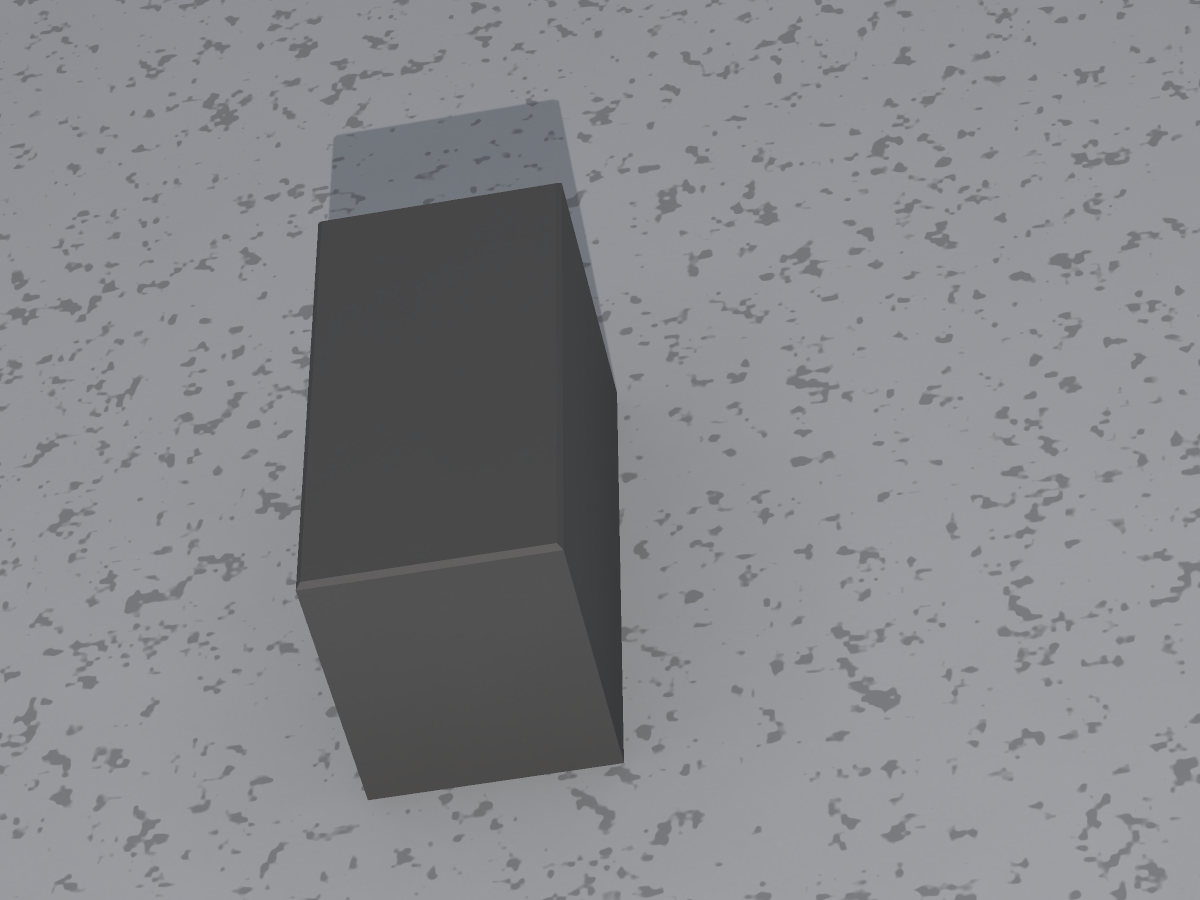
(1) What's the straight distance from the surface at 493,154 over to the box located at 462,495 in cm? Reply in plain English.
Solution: Best guess: 14.6 cm.
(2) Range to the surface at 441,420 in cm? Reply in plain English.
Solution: It's about 63.5 cm away.
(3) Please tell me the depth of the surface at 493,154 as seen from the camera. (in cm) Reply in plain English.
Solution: 75.5 cm from the camera.
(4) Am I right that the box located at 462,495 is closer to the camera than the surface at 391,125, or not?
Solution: Yes.
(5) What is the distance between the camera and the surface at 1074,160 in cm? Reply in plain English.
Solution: The depth is 72.3 cm.
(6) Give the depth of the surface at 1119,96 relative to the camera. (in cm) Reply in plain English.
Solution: It's 73.3 cm away.
